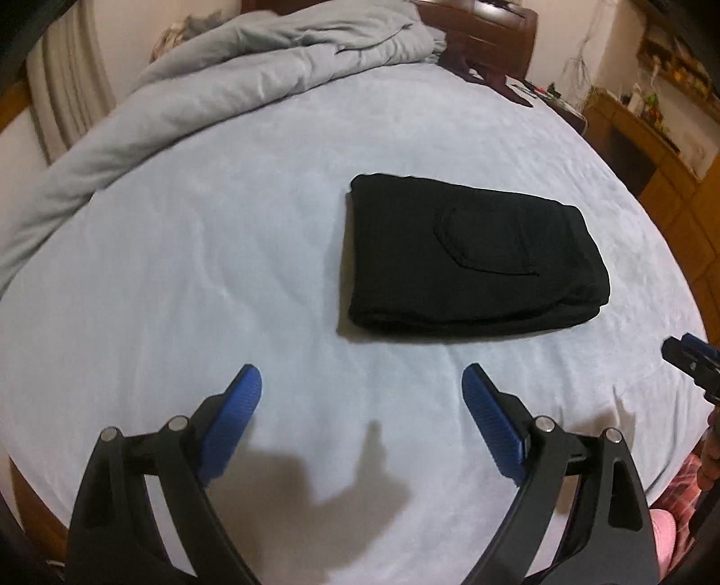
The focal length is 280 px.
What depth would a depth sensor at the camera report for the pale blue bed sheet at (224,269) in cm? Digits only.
27.1

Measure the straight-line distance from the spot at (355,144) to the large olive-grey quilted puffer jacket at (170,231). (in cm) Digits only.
No large olive-grey quilted puffer jacket in view.

